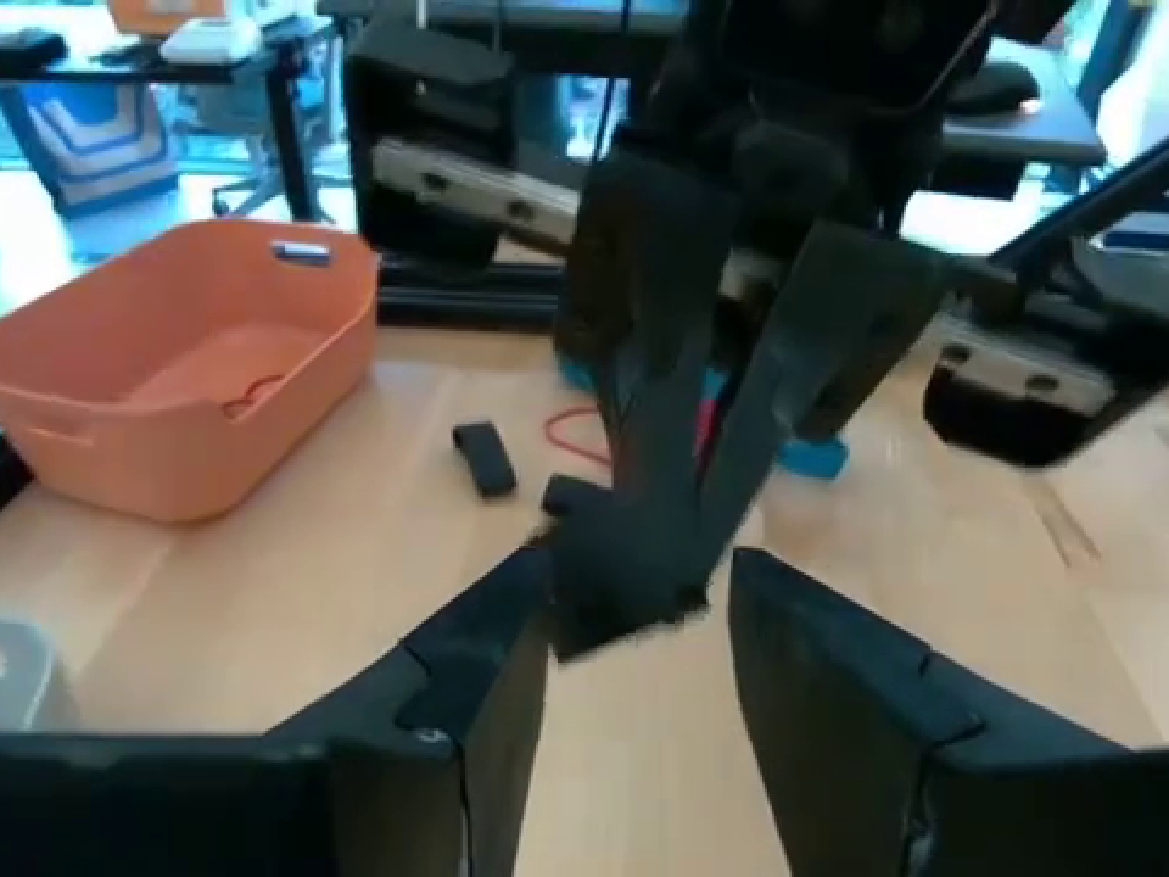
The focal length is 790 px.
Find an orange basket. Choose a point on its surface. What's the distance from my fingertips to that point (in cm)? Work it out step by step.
Where the fingertips would meet: pixel (638, 584), depth ≈ 11.0 cm
Orange basket: pixel (154, 378), depth ≈ 47.9 cm
Forward = object depth - fingertip depth = 47.9 - 11.0 = 36.9 cm
Right of the fingertips ≈ -26.0 cm
Down from the fingertips ≈ -6.0 cm
Straight-line distance = sqrt(forward^2 + right^2 + down^2) = sqrt(36.9^2 + (-26.0)^2 + (-6.0)^2) = 45.5 cm
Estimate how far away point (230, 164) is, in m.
3.163
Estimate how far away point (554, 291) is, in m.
0.555
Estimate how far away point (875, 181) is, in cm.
16.6
